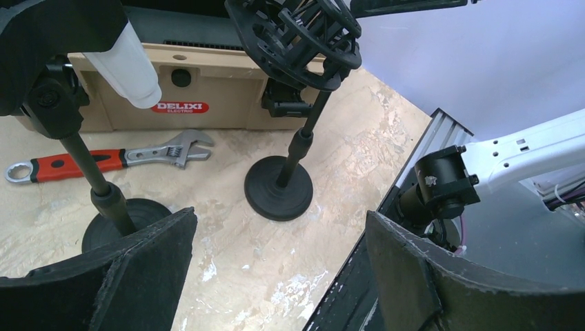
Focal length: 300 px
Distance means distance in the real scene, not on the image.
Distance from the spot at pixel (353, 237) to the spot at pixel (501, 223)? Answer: 12.4 in.
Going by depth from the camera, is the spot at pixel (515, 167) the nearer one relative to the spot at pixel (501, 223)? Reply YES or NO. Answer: YES.
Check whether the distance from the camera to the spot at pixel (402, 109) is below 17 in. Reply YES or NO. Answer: NO.
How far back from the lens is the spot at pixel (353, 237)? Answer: 18.5 in.
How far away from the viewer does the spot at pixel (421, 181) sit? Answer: 16.6 in.
